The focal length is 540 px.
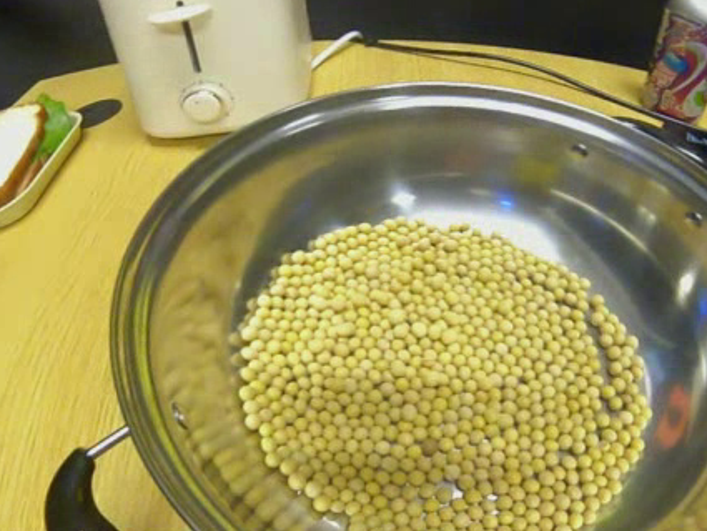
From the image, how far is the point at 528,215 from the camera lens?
0.268 meters

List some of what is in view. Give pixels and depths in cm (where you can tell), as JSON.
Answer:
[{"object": "cable", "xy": [581, 85]}, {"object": "white toaster", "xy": [208, 32], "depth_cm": 31.0}, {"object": "bottle", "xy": [689, 49], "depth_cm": 35.5}]

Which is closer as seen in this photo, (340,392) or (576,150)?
(340,392)

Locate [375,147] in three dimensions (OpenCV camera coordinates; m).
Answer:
(0.011, -0.068, 0.262)

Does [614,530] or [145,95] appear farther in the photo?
[145,95]

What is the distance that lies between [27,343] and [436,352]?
0.692 feet

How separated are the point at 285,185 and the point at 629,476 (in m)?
0.208

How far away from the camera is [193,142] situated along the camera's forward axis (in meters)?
0.381

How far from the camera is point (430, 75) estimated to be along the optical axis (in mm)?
467

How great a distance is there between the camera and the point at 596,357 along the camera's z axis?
0.717 feet

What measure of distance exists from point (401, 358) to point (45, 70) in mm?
657

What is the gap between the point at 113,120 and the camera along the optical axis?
1.385 feet

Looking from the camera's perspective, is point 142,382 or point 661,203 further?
point 661,203

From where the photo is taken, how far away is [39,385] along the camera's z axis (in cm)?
22.5

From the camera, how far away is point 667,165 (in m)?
0.224

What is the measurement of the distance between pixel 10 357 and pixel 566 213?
303 millimetres

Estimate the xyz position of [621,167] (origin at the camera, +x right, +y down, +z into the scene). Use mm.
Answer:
(131, -63, 240)

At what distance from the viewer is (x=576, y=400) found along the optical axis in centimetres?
20.4
